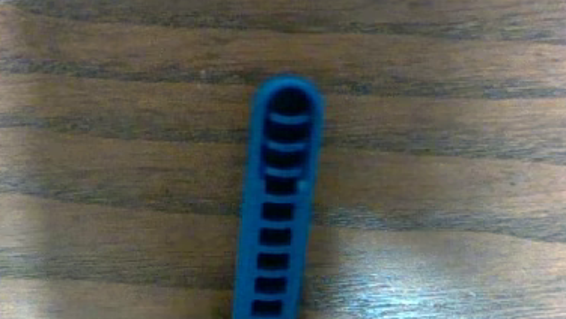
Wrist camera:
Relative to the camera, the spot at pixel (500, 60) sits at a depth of 8.7 cm.
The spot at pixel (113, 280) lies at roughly 9.1 cm from the camera.
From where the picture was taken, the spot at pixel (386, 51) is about 8.6 cm away.
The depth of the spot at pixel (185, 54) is 8.4 cm.
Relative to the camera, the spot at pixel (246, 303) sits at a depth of 8.3 cm.
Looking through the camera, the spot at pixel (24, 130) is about 8.4 cm away.
